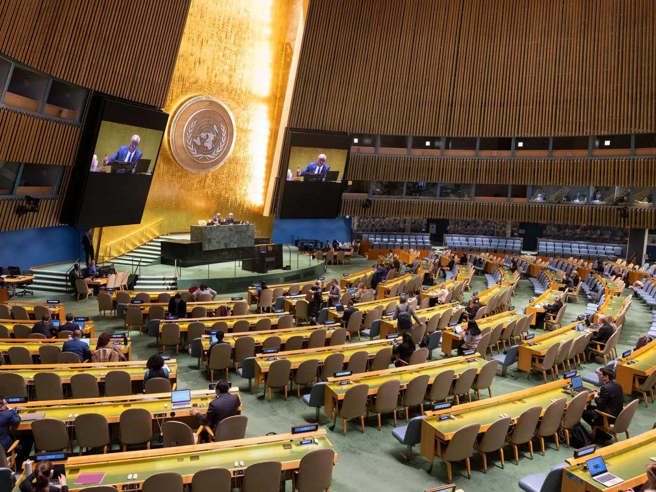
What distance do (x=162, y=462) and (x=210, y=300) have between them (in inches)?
353

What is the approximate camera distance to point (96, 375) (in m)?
7.11

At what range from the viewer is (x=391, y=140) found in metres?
27.5

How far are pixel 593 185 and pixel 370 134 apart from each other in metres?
10.9

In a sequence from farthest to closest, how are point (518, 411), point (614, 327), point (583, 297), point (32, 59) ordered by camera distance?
point (583, 297) > point (32, 59) > point (614, 327) > point (518, 411)

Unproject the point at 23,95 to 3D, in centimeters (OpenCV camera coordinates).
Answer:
(-883, -438, 1493)

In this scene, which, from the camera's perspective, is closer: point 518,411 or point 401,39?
point 518,411

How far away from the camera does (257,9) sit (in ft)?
73.0

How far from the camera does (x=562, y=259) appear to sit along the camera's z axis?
23.0m

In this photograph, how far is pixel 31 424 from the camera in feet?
17.7

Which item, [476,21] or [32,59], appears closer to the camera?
[32,59]

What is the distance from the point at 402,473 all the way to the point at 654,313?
11023 millimetres

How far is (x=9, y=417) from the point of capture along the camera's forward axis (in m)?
5.27

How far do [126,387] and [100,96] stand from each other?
12098mm

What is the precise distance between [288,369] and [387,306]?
197 inches

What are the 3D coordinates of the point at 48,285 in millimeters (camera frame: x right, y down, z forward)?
(-8814, 1258, 16215)

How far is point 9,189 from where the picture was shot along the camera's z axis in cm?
1490

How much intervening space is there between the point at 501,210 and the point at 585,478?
2322cm

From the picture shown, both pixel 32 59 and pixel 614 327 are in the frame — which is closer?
pixel 614 327

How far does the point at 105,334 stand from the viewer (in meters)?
7.97

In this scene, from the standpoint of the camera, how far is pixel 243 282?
1722 centimetres

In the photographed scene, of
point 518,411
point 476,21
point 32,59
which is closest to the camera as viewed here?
point 518,411

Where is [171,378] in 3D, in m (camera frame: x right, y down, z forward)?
(-2.18, 1.83, 7.16)
